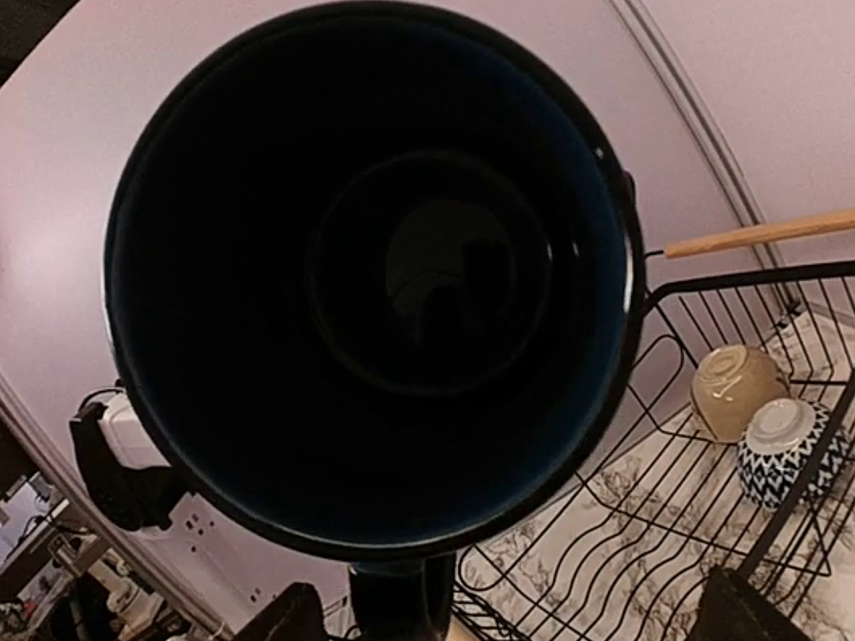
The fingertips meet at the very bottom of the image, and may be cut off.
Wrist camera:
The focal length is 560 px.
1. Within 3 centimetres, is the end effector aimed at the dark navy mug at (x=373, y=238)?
no
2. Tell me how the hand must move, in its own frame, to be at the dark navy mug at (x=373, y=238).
Measured from the fingertips in the gripper's own frame, the dark navy mug at (x=373, y=238) lies 3.3 centimetres to the left, 4.9 centimetres up and 7.1 centimetres forward.
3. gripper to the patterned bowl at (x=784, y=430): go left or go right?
Right, that's it.
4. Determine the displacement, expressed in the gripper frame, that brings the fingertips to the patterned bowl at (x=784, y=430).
Go 24.8 centimetres to the right, 18.2 centimetres down and 29.2 centimetres forward.
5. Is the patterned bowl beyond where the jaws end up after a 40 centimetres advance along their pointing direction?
no
